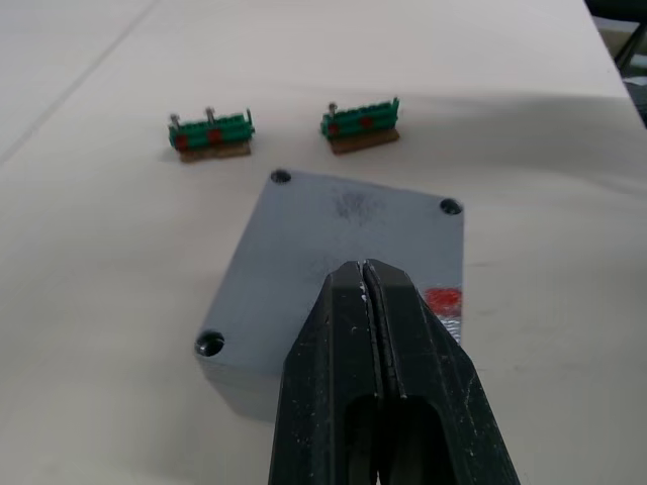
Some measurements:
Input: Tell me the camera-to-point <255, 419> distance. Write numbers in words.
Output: one hundred thirty-eight millimetres
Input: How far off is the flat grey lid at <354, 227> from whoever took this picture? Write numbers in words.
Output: one hundred twenty-nine millimetres
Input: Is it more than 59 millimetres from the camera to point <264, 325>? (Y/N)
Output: Y
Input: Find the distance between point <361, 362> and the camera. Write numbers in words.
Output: sixty-one millimetres
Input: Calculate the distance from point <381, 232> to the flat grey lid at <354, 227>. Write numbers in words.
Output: nine millimetres
